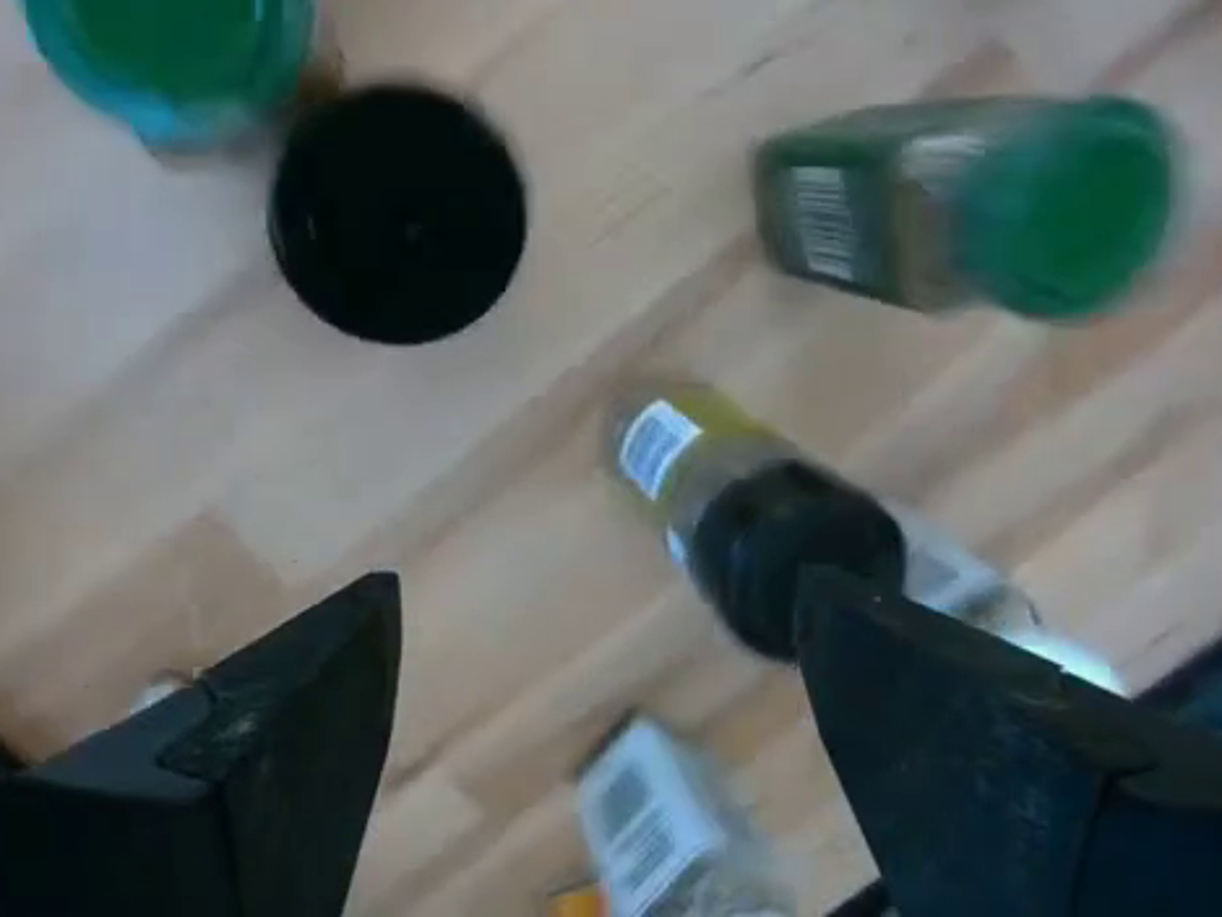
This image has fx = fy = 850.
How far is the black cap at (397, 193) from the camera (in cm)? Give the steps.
True span ≈ 4.2 cm
Edges: (397, 84), (397, 342)
Apparent span = 342 - 84 = 258 px
Distance = focal length × true span / apparent span = 850 × 4.2 / 258 = 13.8 cm
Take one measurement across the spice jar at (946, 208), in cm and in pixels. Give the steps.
True span ≈ 10.9 cm
Edges: (759, 208), (1171, 208)
Apparent span = 1171 - 759 = 412 px
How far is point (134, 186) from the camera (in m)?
0.23
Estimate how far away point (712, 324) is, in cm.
27.4
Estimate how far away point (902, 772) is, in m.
0.08
